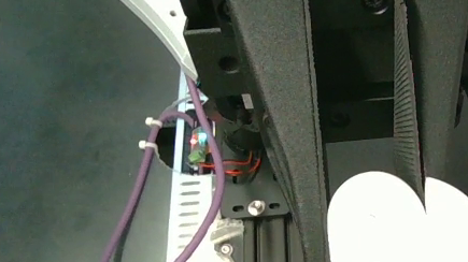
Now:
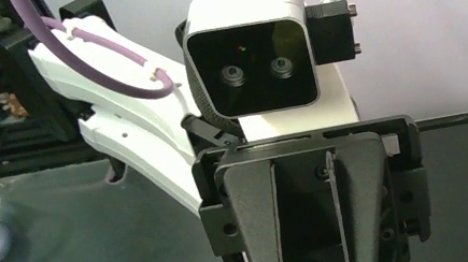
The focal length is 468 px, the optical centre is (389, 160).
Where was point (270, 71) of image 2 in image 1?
moved
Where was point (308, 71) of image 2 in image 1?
moved
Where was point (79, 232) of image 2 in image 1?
out of view
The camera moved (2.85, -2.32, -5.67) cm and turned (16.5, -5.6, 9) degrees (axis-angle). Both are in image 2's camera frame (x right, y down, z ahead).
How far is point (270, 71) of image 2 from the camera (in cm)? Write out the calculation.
Match in image 1: it moved, so can't triangulate
Depth ≈ 16.5 cm
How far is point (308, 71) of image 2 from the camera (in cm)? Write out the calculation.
Match in image 1: it moved, so can't triangulate
Depth ≈ 16.7 cm
